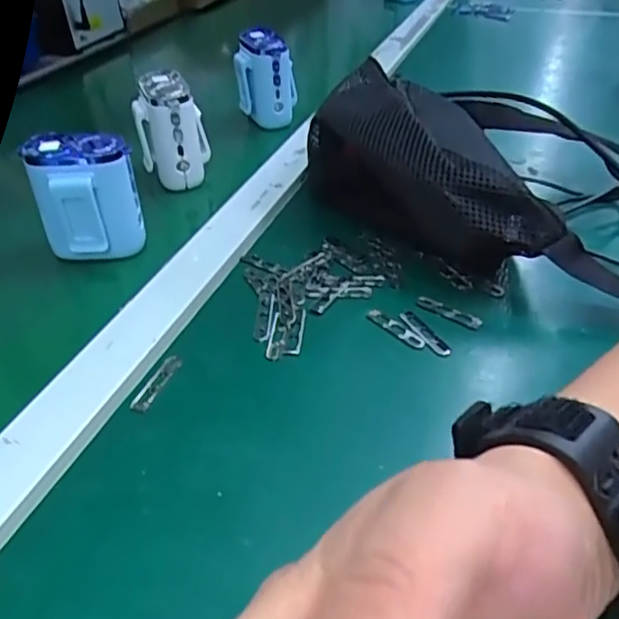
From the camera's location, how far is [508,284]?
0.428 meters

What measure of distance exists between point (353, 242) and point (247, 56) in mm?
269

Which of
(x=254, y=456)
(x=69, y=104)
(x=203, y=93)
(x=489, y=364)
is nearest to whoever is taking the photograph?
(x=254, y=456)

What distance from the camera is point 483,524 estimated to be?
0.117m

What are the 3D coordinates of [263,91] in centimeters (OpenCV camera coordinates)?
(-4.6, -21.9, 62.4)

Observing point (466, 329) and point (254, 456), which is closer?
point (254, 456)

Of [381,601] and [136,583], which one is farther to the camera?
[136,583]

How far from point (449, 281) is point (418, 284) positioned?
2.2cm

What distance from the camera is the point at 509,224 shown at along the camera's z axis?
38.2 cm

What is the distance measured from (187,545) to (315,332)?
0.153 m

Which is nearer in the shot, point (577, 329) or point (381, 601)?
point (381, 601)

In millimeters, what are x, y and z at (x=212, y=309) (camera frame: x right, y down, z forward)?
(-64, 0, 408)

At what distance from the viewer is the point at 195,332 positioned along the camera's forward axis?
385 mm

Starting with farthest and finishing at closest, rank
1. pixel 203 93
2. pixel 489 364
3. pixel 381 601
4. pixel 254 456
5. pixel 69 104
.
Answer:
pixel 203 93, pixel 69 104, pixel 489 364, pixel 254 456, pixel 381 601

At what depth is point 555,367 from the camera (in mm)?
354

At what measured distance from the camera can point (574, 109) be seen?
0.826m

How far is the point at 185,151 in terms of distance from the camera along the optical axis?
0.522 m

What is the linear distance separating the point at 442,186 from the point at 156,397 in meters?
0.216

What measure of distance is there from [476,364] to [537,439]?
0.178m

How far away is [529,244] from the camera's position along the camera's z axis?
0.380 metres

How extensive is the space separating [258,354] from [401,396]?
8.8 centimetres

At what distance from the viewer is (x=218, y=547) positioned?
270mm

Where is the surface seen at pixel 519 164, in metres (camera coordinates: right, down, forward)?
(0.189, -0.130, 0.558)
